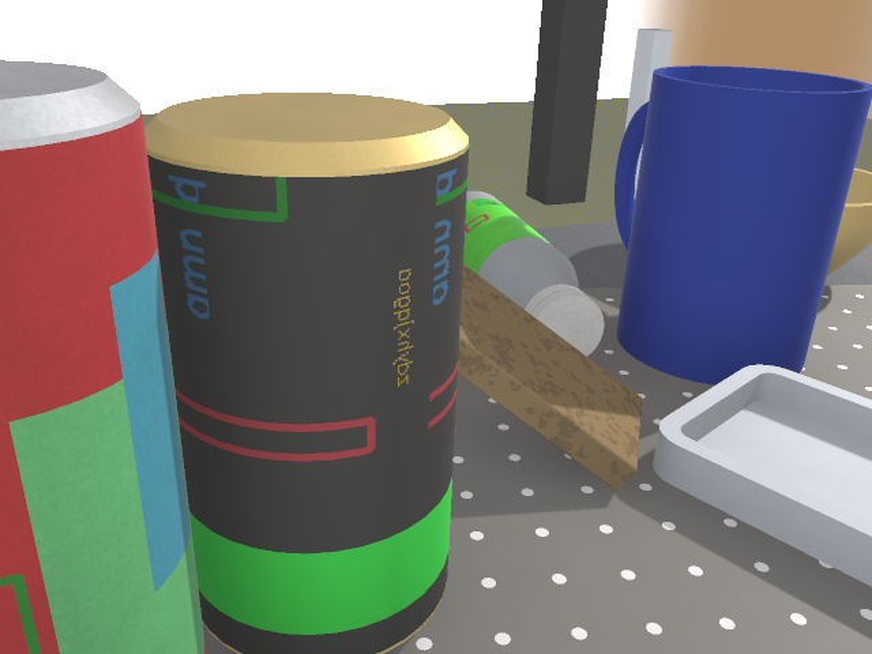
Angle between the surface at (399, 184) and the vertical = 0 degrees
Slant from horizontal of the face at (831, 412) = 90 degrees
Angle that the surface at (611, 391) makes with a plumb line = 58 degrees
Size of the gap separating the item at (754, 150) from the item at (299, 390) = 14.5 cm
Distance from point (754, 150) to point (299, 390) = 20.6 cm
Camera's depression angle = 24 degrees
